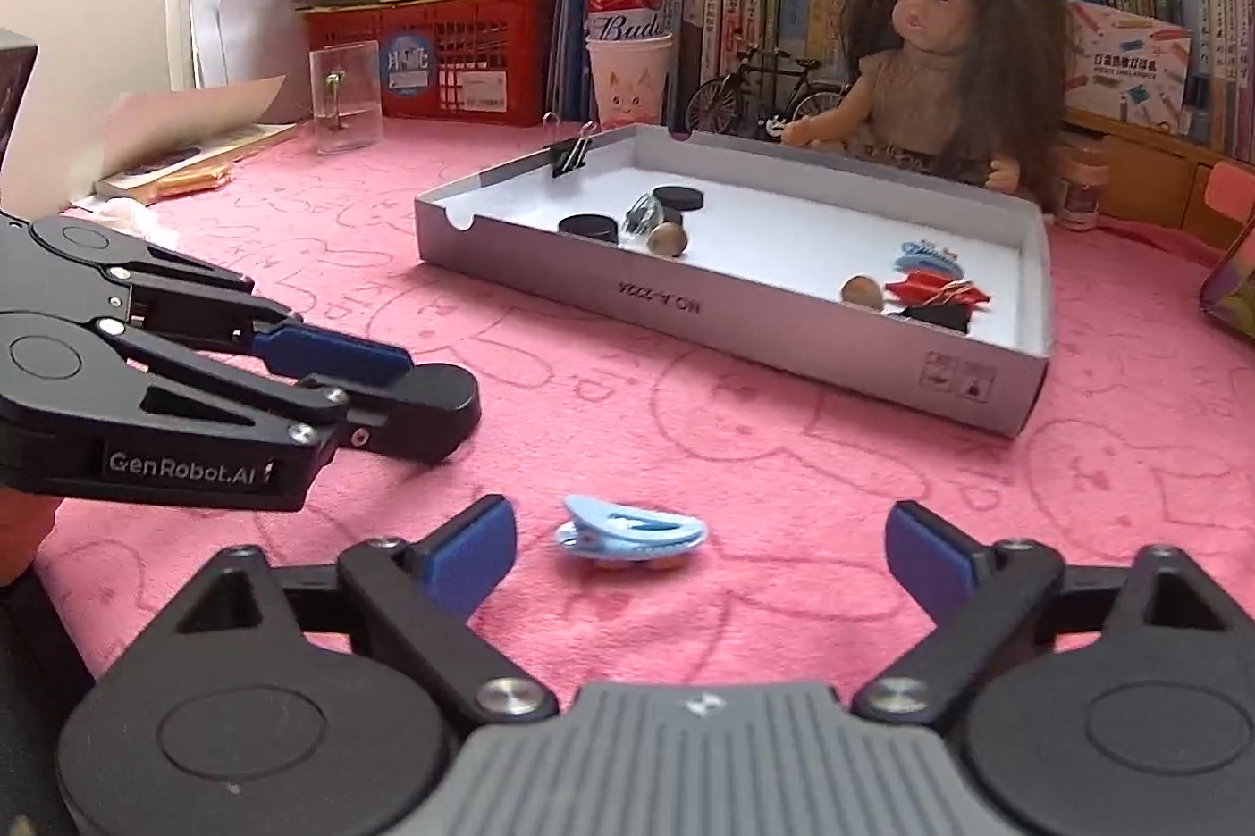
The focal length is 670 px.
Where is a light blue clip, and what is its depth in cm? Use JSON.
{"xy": [629, 531], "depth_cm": 16.7}
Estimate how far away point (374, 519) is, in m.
0.177
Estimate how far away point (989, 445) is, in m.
0.229
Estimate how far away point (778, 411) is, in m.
0.240
